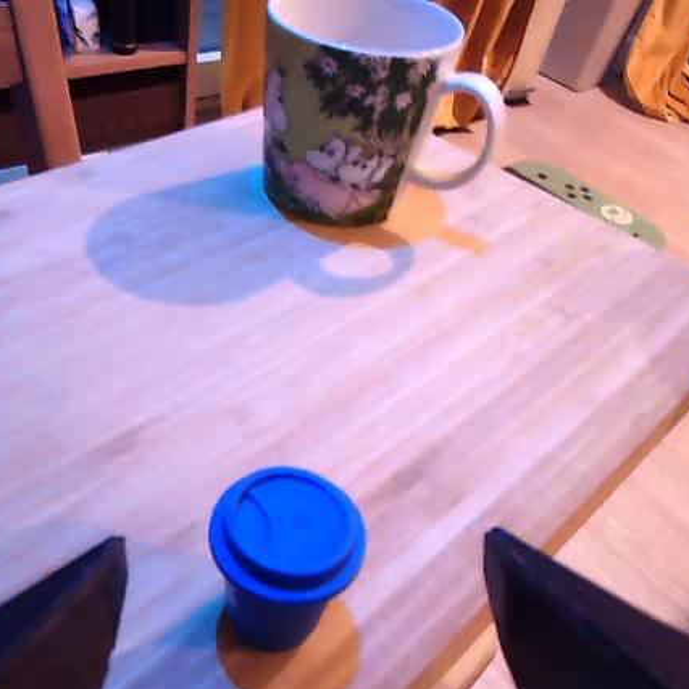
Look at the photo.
the on-screen vertical direction for getting the white coffee cup to the dark blue coffee capsule is down
the depth move for the dark blue coffee capsule to reach the white coffee cup, relative to the camera, is farther
